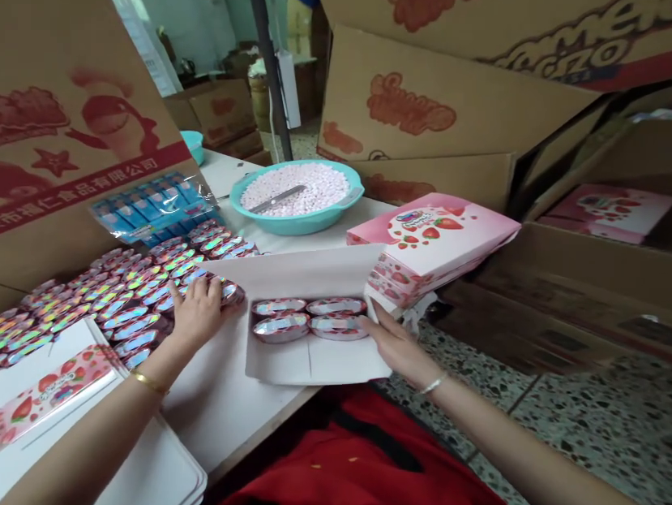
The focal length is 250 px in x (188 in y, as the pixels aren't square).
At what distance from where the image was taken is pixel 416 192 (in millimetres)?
623

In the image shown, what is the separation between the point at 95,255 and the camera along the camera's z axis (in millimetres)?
553

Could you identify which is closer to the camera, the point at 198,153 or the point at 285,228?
the point at 285,228

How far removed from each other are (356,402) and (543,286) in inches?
18.28

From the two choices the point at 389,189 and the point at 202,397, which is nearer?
the point at 202,397

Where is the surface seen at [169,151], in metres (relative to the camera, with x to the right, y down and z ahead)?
(-0.352, -0.289, 0.480)

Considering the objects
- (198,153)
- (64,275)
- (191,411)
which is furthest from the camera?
(198,153)

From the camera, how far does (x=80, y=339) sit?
0.331m

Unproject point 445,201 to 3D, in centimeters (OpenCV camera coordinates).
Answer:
(16.7, -10.8, 46.6)

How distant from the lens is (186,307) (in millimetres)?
364

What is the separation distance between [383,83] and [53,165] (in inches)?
23.29

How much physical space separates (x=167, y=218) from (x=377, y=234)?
45.0cm

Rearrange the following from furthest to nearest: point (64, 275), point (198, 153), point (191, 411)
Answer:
point (198, 153) > point (64, 275) > point (191, 411)

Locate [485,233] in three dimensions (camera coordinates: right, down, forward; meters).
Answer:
(0.200, -0.035, 0.416)

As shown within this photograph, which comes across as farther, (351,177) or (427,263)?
(351,177)

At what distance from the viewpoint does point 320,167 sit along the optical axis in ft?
2.174

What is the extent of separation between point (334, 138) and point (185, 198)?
1.293ft

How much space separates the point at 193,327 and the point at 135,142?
473 millimetres

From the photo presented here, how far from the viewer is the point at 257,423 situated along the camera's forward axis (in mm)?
333

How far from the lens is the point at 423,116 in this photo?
476 mm

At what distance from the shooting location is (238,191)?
612 mm

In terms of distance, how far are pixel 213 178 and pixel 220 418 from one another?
0.883m

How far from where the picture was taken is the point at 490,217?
43.8 cm
